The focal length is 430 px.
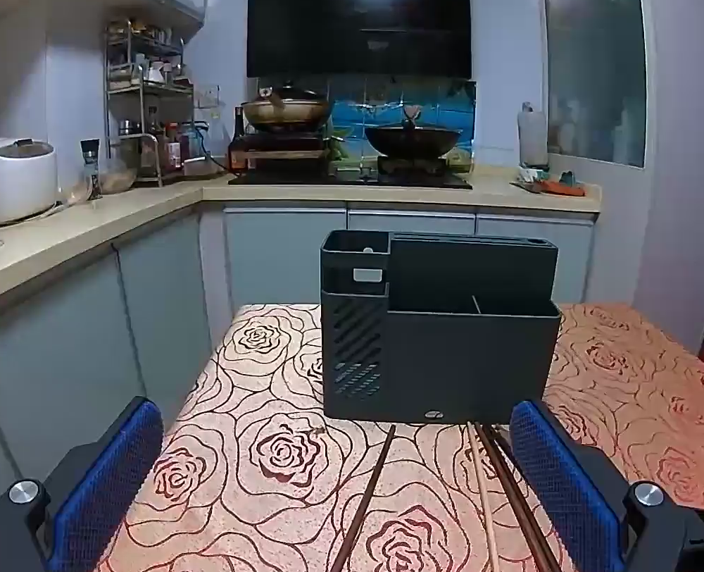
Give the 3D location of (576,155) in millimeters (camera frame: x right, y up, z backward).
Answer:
(772, 441, -1294)

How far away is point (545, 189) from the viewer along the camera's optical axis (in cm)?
123.1

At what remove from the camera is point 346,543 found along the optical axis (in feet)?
0.838

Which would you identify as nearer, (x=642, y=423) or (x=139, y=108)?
(x=642, y=423)

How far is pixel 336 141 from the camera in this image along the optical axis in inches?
65.37

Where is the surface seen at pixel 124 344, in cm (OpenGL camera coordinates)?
(-49.2, -12.9, -84.4)

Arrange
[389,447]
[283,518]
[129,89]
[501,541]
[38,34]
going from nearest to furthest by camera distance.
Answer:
[501,541] → [283,518] → [389,447] → [38,34] → [129,89]

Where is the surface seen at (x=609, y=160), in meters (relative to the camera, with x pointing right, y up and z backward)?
(0.751, 0.361, -1.065)

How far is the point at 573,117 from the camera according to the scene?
1293 millimetres

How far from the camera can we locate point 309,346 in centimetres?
53.5

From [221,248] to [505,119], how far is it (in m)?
1.197

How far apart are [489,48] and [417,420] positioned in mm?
1606

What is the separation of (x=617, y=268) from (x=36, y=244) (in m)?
1.344

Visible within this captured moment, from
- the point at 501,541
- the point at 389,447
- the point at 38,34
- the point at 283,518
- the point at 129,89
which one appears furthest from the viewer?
the point at 129,89

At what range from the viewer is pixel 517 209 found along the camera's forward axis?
1.161 meters

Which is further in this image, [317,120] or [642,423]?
[317,120]

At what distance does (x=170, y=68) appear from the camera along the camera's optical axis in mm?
1401

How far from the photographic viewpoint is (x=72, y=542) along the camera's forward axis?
0.058m

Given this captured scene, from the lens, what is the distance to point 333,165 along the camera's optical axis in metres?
1.570

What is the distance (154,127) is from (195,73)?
410mm

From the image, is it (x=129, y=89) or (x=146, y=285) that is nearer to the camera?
(x=146, y=285)

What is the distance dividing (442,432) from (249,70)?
1.519m

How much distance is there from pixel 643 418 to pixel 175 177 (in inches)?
58.33
